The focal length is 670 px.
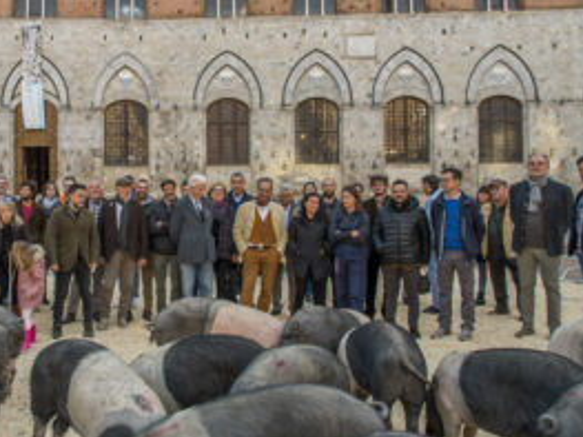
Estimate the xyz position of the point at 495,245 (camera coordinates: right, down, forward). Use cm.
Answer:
(307, 38, 1153)

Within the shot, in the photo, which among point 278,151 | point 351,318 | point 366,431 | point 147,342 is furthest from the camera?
point 278,151

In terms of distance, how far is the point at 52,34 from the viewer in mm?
24321

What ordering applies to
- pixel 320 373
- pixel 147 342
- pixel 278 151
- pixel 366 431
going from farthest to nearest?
pixel 278 151 → pixel 147 342 → pixel 320 373 → pixel 366 431

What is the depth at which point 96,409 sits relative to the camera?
15.3 ft

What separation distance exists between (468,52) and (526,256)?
59.2 feet

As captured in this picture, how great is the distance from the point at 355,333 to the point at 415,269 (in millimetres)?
3667

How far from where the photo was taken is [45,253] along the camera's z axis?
31.4 feet

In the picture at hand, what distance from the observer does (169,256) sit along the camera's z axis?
1043cm

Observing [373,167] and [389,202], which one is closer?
[389,202]

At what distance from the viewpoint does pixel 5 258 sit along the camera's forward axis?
9.59 meters

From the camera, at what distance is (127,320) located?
10.3 m

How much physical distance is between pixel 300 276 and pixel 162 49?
57.7 ft

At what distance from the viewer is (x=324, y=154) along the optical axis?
26509mm

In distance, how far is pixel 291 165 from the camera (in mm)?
26284

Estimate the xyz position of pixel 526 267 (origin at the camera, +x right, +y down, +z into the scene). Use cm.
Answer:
(310, 63, 1017)

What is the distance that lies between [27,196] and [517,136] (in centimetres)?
2109

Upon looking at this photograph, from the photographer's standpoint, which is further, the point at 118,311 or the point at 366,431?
the point at 118,311

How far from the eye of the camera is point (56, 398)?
522 centimetres

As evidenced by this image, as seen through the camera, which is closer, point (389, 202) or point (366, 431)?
point (366, 431)

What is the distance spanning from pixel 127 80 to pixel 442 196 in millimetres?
17721

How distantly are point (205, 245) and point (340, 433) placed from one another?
6.23 metres

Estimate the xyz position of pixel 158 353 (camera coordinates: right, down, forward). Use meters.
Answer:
(-1.19, 1.18, 5.89)
